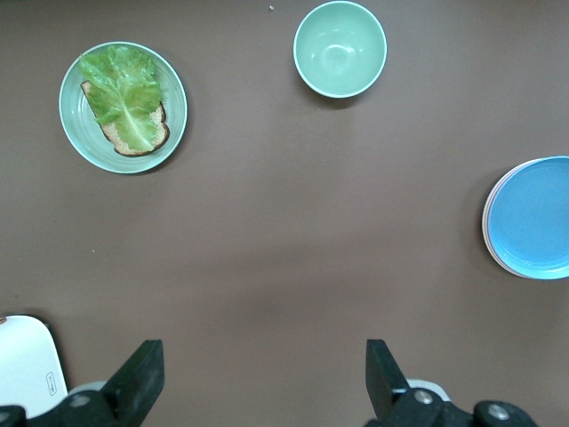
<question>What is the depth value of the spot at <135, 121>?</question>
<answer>53 centimeters</answer>
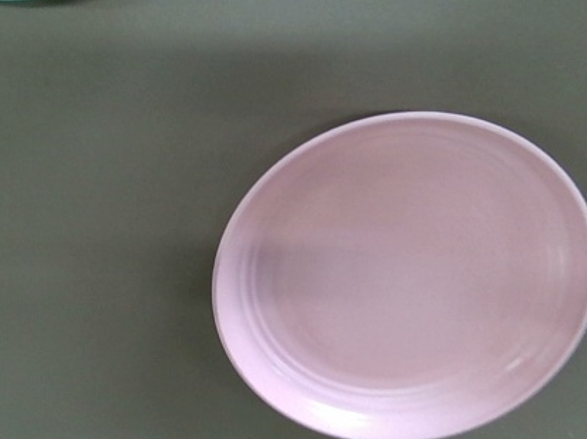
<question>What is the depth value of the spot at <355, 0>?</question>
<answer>26 centimeters</answer>
